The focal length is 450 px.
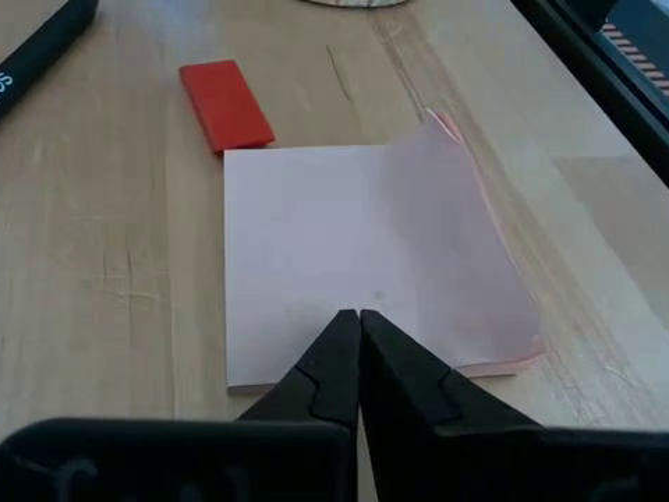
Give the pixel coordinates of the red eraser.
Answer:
[226,105]

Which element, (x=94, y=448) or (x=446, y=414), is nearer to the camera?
(x=94, y=448)

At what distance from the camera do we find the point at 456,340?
0.111 m

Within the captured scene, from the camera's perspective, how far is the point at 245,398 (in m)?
0.095

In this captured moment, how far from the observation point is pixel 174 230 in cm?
11.2

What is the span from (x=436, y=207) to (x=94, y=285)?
0.305 feet

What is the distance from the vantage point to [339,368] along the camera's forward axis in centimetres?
7.4

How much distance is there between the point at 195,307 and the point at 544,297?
93mm

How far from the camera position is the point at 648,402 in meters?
0.114

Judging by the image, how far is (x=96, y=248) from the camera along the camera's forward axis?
0.105 meters

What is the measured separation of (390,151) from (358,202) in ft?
0.078

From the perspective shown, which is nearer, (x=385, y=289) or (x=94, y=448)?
(x=94, y=448)

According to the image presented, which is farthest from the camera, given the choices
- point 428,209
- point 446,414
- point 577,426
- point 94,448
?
point 428,209

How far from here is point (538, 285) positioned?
0.129 m

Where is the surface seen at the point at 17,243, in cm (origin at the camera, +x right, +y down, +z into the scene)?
(-7.8, -0.2, 10.6)

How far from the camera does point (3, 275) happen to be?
101 millimetres

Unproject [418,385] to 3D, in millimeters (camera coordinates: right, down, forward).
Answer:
(13, 20, 68)

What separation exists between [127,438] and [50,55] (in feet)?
0.512

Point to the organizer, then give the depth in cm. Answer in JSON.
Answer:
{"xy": [290, 377], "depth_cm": 7.1}
